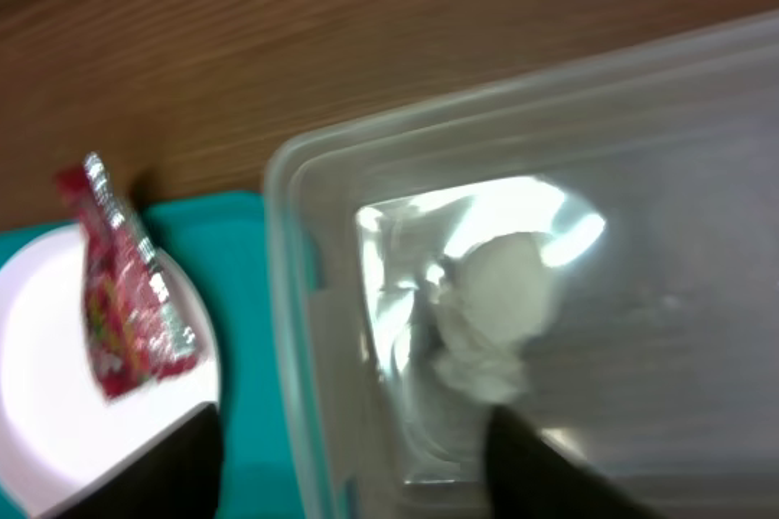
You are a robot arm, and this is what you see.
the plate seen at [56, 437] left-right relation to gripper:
Left
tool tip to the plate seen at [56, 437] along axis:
15.8 cm
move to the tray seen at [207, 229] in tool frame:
Left: 9.3 cm, down: 3.6 cm, forward: 20.3 cm
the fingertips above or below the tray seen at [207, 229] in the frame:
Below
